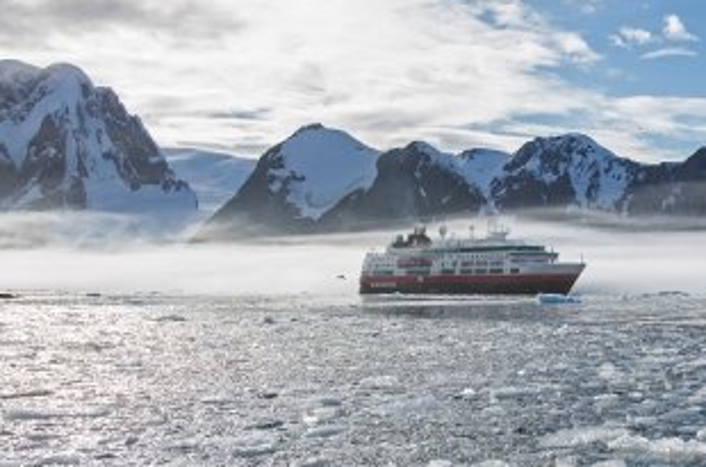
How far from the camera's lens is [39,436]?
10.0 m

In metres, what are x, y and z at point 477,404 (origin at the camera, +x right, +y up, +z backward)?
(1.78, -2.46, -11.80)

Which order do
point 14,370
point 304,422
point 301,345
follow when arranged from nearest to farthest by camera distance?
point 304,422
point 14,370
point 301,345

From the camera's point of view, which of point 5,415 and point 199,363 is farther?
point 199,363

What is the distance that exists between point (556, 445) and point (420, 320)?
33441 mm

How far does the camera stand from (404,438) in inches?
368

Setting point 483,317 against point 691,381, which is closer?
point 691,381

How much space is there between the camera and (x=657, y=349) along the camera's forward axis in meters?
20.9

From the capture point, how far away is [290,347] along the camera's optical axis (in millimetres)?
24299

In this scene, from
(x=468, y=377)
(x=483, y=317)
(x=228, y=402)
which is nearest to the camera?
(x=228, y=402)

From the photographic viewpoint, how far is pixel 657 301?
6930 cm

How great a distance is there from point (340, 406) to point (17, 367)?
1020 cm

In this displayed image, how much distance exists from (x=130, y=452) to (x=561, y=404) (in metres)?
5.84

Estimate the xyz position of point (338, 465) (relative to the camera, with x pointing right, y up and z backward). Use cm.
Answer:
(-13, -223, -804)

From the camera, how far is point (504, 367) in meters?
16.8

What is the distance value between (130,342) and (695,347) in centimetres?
1728

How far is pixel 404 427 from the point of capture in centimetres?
1007

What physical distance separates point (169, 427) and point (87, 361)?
1135cm

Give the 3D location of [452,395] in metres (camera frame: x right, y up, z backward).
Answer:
(1.55, -2.53, -12.88)

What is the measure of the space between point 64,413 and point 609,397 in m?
7.62

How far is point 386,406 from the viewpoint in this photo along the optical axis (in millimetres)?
11741

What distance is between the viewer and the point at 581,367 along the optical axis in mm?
16489

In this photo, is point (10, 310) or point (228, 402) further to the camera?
point (10, 310)
